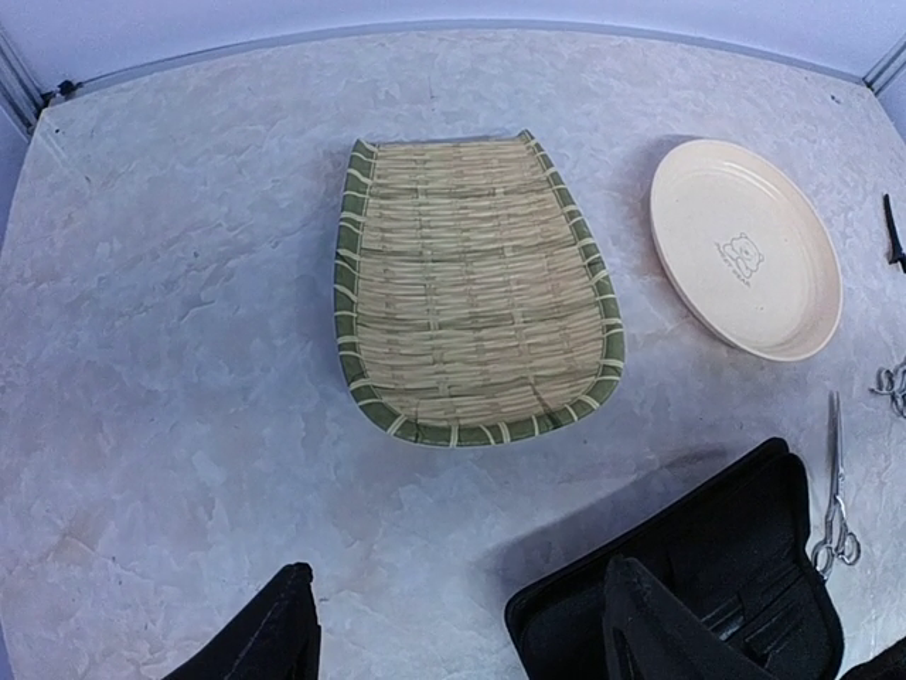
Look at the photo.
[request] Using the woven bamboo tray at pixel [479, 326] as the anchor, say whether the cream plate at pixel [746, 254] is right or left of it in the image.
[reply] Right.
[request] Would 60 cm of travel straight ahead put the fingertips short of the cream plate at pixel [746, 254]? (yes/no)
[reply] No.
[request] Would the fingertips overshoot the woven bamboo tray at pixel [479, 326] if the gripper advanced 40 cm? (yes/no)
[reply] Yes.
